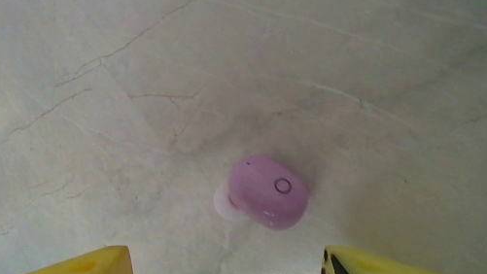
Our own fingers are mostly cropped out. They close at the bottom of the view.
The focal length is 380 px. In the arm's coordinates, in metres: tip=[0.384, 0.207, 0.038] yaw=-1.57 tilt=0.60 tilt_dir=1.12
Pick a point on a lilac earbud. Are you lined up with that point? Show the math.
Lilac earbud: at (264, 190)
Going straight down, the gripper lands at: (267, 226)
Offset right in the image ~ 0.004 m
Offset up in the image ~ 0.016 m
Image right, in the arm's axes = (cos(yaw), sin(yaw)) = (cos(-1.57), sin(-1.57)) = (0.001, -1.000)
Image up, in the arm's axes = (-sin(yaw), cos(yaw)) = (1.000, 0.001)
Move = offset right * image right + offset up * image up = 0.004 * (0.001, -1.000) + 0.016 * (1.000, 0.001) = (0.016, -0.004) m
Goal = tip + move = (0.384, 0.207) + (0.016, -0.004) = (0.400, 0.203) m
Distance to move = sqrt(0.016**2 + (-0.004)**2) = 0.016 m
Lined up (within 0.02 m)? 0.016 < 0.02, so yes
